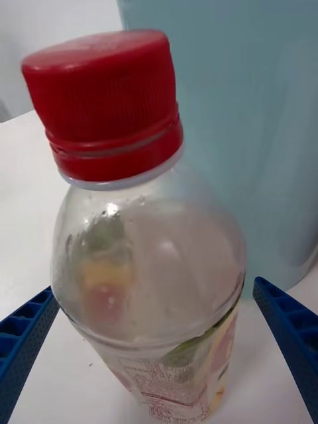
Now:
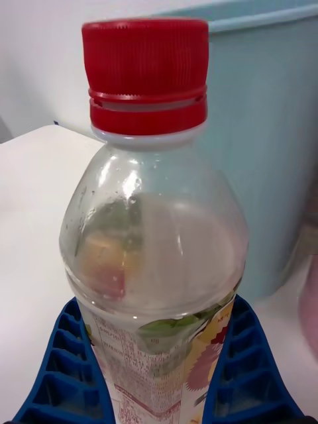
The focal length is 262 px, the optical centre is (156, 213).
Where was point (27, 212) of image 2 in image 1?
[25, 196]
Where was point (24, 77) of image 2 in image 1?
[22, 52]
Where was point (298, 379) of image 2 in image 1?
out of view
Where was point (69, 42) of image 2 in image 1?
[70, 10]
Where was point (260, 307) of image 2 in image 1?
hidden
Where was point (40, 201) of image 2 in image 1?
[39, 184]
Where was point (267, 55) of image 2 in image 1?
out of view
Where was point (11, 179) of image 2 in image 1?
[9, 161]
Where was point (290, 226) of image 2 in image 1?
out of view
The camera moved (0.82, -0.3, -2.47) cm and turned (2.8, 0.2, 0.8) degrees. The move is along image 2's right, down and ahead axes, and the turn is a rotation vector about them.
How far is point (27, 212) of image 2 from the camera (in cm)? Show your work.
Same point in image 1: (25, 196)
Lens distortion: small
Corrected for the turn = (25, 196) rotated by (-2.8, -0.2, -0.8) degrees = (24, 211)
Shift in x = 24 − 27 = -3 px, too small to triangulate
Estimated depth ≈ 41.2 cm
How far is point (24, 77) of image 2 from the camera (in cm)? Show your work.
Same point in image 1: (22, 52)
Lens distortion: too large to triangulate
Estimated depth ≈ 72.2 cm
